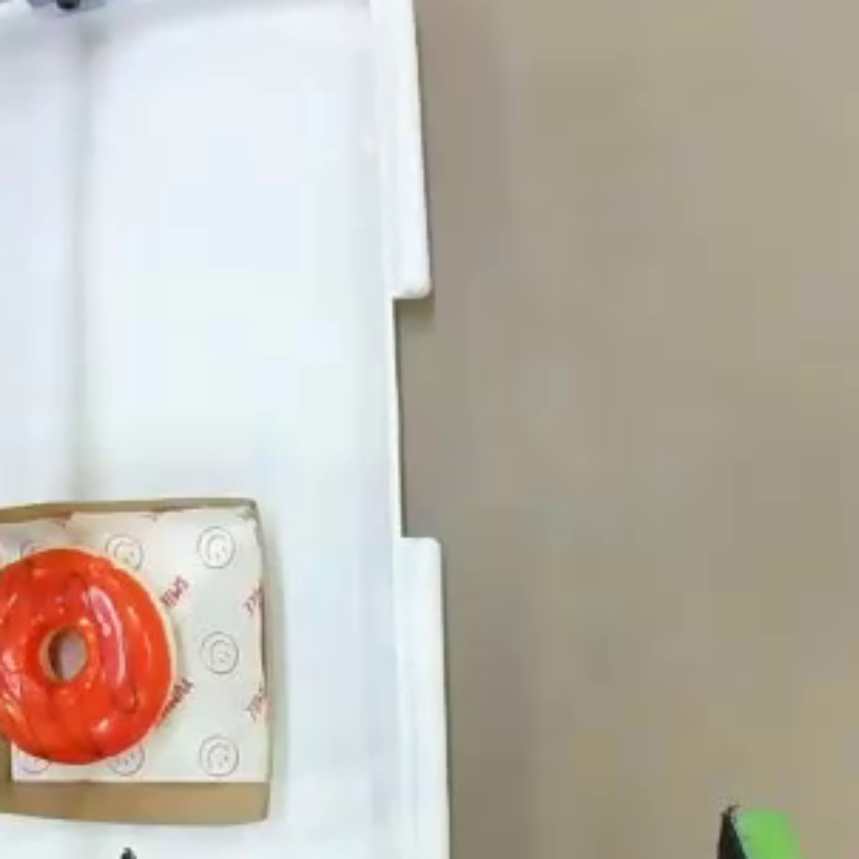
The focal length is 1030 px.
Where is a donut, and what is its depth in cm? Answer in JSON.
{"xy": [69, 632], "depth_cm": 42.1}
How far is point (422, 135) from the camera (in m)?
0.430
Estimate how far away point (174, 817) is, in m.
0.414
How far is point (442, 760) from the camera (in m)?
0.401
